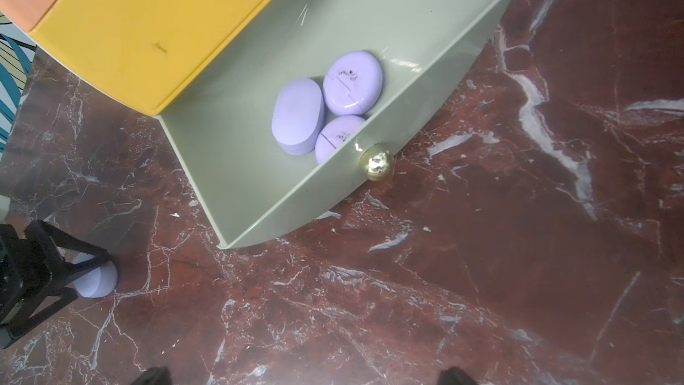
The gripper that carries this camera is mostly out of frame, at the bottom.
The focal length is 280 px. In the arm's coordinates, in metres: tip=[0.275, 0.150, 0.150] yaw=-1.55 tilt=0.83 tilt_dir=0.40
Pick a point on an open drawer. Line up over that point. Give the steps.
Open drawer: pixel (276, 208)
Where the gripper would land: (369, 342)
Offset right in the image ~ -0.036 m
Offset up in the image ~ 0.077 m
Image right, in the arm's axes = (cos(yaw), sin(yaw)) = (cos(-1.55), sin(-1.55)) = (0.021, -1.000)
Image up, in the arm's axes = (-sin(yaw), cos(yaw)) = (1.000, 0.021)
Move = offset right * image right + offset up * image up = -0.036 * (0.021, -1.000) + 0.077 * (1.000, 0.021) = (0.076, 0.038) m
Target = tip + move = (0.275, 0.150) + (0.076, 0.038) = (0.351, 0.188) m
Distance to move = sqrt(0.076**2 + 0.038**2) = 0.085 m
Lined up to begin with (within 0.02 m)? 0.085 >= 0.02, so no
